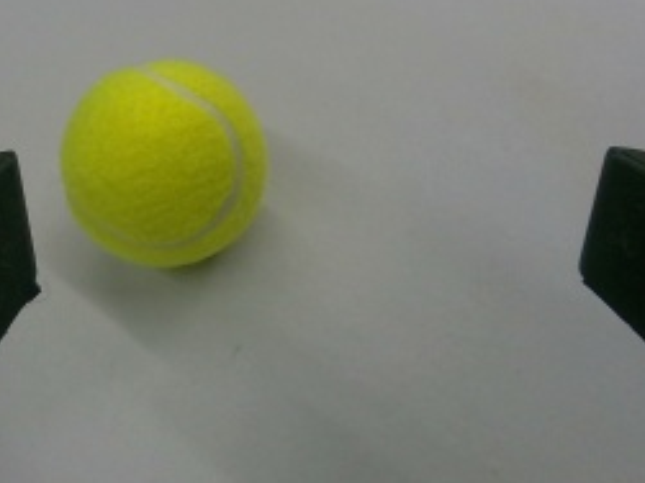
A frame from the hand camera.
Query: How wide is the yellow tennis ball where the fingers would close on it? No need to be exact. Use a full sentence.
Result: The breadth of the yellow tennis ball is about 0.06 metres.
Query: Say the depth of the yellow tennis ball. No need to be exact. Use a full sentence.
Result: The distance between the lens and the yellow tennis ball is 0.15 metres.
